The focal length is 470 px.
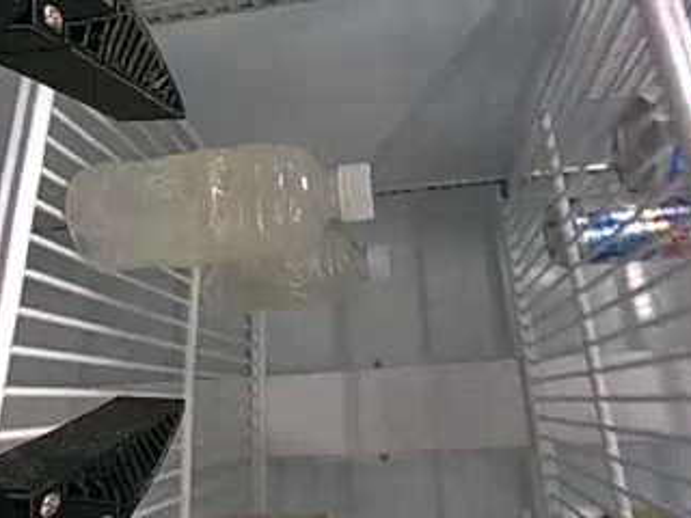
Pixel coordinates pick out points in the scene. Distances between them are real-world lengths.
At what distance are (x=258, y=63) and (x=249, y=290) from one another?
16.7 centimetres

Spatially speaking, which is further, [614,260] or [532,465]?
[532,465]

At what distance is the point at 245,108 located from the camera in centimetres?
36.9

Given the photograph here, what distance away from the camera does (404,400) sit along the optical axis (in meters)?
0.479

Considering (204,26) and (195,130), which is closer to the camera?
(204,26)

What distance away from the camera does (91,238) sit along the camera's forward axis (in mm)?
235

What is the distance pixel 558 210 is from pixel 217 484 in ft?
1.324

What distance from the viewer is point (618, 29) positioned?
261 mm

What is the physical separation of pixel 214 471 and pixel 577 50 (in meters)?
0.487

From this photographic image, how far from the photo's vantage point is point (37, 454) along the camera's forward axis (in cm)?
12.6

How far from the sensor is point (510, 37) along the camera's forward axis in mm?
306

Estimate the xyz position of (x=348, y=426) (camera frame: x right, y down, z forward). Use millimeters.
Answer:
(4, 171, 480)

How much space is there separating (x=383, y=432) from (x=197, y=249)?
0.320m

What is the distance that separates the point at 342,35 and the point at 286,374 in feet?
1.164

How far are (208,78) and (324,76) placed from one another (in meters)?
0.083

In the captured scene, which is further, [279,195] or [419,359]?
[419,359]

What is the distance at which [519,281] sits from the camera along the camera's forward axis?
46.9 cm

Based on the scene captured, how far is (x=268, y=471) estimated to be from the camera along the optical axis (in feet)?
1.599

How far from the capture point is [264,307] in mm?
379

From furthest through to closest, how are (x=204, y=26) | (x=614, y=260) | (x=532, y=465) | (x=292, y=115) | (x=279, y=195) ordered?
1. (x=532, y=465)
2. (x=292, y=115)
3. (x=614, y=260)
4. (x=204, y=26)
5. (x=279, y=195)

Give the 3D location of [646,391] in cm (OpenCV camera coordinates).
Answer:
(29.0, 12.8, 44.1)

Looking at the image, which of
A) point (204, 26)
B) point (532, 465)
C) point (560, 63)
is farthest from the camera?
point (532, 465)

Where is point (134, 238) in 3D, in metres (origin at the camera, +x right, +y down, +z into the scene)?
(-0.103, -0.010, 0.231)
